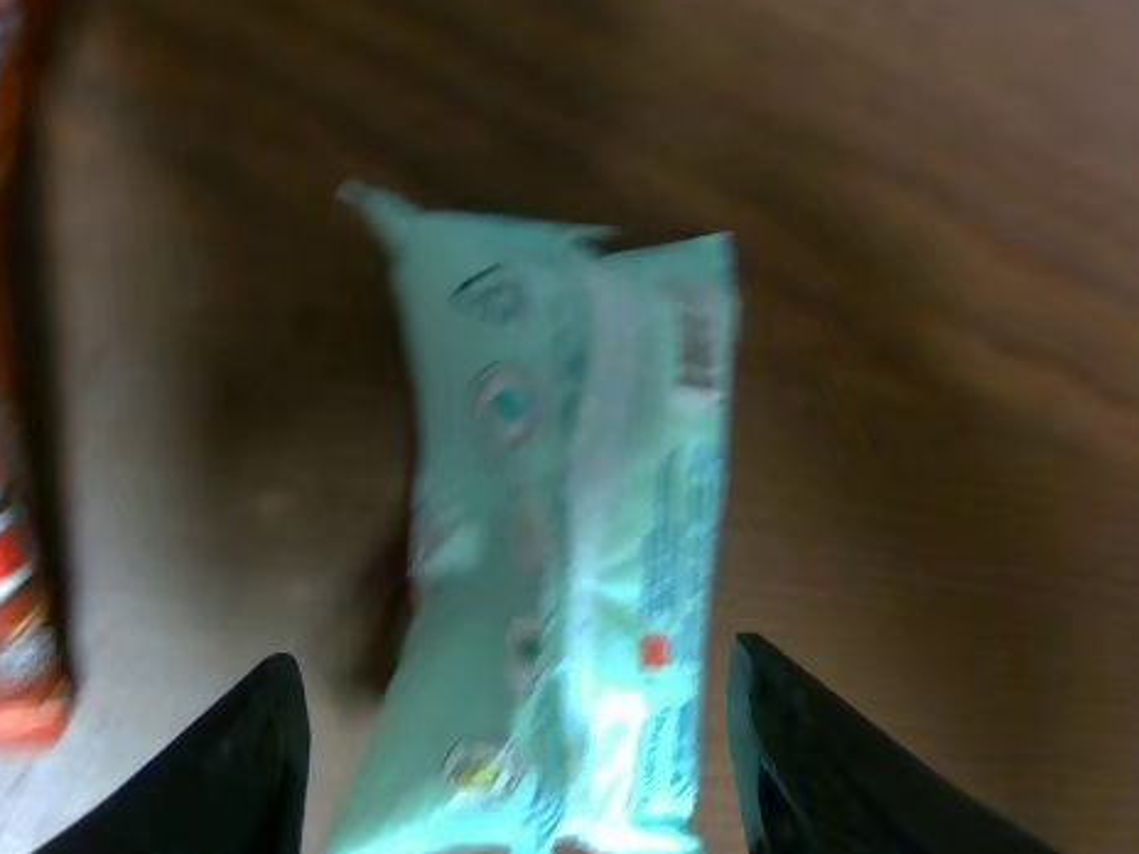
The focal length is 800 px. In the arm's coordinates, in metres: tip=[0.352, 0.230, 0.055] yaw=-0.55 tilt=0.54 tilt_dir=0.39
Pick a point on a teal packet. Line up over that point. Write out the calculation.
Teal packet: pixel (533, 749)
Spot straight below the gripper: (431, 651)
Error right in the picture ≈ 0.014 m
Error up in the picture ≈ -0.014 m
Picture right, in the arm's axes = (cos(yaw), sin(yaw)) = (cos(-0.55), sin(-0.55)) = (0.853, -0.523)
Picture up, in the arm's axes = (-sin(yaw), cos(yaw)) = (0.523, 0.853)
Move = error right × picture right + error up × picture up = 0.014 × (0.853, -0.523) + (-0.014) × (0.523, 0.853) = (0.005, -0.019) m
Goal = tip + move = (0.352, 0.230) + (0.005, -0.019) = (0.357, 0.211) m
Length of the move = √(0.005² + (-0.019)²) = 0.01965 m
Lined up already (within 0.02 m)? 0.01965 < 0.02, so yes
